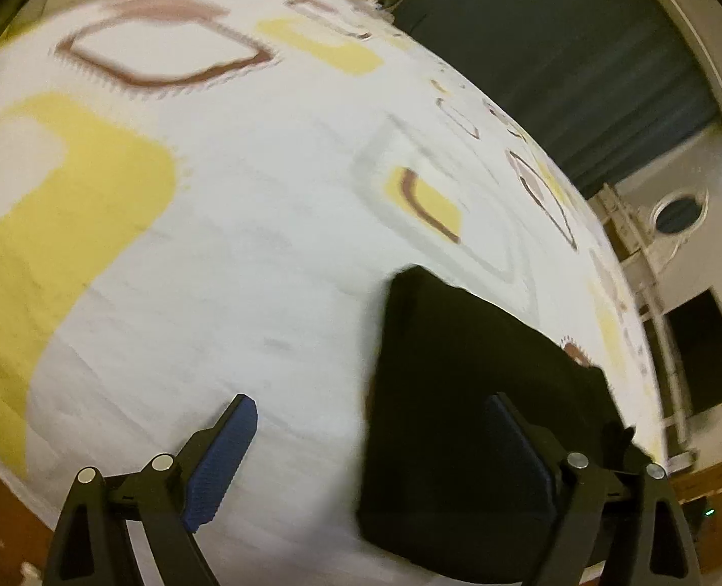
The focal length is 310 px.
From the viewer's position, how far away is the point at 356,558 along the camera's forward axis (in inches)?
3.84

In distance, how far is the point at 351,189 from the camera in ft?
0.714

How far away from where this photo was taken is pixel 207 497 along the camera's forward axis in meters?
0.063

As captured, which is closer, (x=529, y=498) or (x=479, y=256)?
(x=529, y=498)

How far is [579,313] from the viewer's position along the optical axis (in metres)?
0.393

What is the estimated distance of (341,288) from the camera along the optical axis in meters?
0.167

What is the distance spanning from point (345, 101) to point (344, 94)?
2.0 cm

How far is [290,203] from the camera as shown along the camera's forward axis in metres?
0.178

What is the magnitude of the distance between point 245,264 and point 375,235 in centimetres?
9.3

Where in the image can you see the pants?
(470, 405)

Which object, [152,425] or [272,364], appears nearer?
[152,425]

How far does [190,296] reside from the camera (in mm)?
119

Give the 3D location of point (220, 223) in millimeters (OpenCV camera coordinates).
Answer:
(-72, -36, 144)

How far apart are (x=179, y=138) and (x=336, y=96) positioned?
200 millimetres

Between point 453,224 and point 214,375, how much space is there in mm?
239

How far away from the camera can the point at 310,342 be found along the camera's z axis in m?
0.141

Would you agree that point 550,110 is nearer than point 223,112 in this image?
No

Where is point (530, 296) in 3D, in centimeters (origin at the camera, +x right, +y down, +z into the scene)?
(18.2, 0.1, 30.0)
